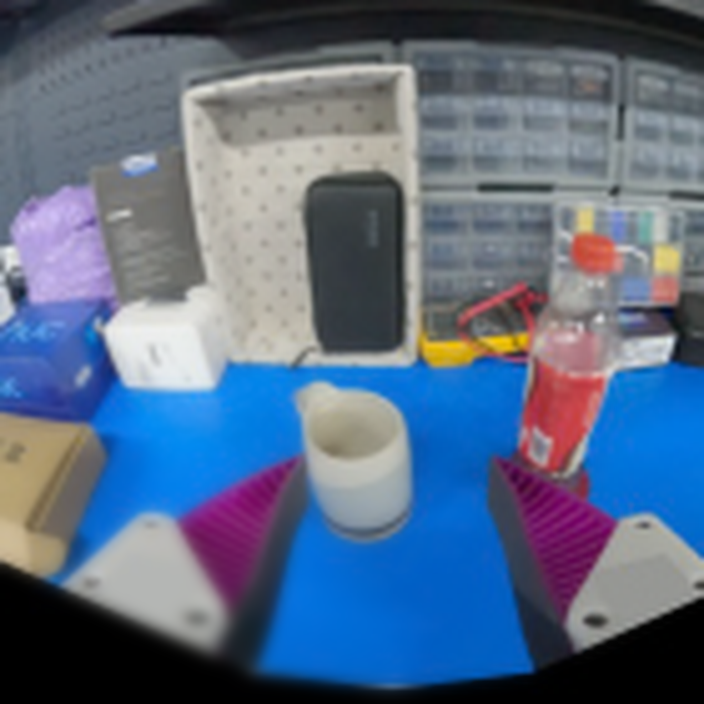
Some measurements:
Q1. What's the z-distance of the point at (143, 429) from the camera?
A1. 47.2 cm

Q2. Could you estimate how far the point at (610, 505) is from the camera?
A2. 32.6 cm

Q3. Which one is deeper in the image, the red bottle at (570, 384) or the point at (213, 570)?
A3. The red bottle at (570, 384)

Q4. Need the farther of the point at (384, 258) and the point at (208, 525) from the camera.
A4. The point at (384, 258)

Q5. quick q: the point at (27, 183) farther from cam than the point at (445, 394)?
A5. Yep

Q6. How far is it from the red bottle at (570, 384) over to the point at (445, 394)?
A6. 23.4 cm

